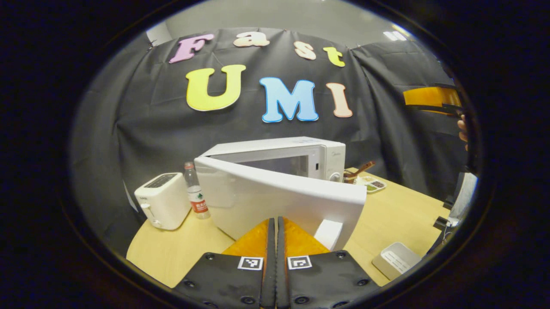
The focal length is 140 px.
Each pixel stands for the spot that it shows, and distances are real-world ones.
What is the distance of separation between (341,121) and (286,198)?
90.0 centimetres

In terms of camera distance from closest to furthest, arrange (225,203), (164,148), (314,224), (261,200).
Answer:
(314,224) < (261,200) < (225,203) < (164,148)

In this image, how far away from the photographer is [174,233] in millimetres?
301

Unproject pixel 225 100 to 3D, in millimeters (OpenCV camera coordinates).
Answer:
(-267, -343, 643)

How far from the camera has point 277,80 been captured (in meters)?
0.71

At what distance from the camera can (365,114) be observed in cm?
91.3

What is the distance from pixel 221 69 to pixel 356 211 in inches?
35.77

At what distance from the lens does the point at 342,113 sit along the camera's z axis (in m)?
0.85

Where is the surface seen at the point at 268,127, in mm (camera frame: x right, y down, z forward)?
(-38, -182, 731)

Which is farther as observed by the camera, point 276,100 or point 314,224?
point 276,100

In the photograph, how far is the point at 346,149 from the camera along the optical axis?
870 millimetres

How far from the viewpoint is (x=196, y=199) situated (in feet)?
1.37

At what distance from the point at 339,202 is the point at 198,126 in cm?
71.9

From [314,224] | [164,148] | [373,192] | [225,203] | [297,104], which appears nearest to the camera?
[314,224]

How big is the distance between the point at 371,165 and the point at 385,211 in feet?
0.70

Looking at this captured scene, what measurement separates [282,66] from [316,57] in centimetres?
38.1

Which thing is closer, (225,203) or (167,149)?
(225,203)

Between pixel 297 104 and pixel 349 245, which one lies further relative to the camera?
pixel 297 104

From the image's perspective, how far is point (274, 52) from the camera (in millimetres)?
678

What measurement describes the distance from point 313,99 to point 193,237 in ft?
3.28

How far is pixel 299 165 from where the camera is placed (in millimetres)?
448

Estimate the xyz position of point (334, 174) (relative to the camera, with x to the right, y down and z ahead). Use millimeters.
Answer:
(187, 66, 407)

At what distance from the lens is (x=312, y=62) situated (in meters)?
0.78
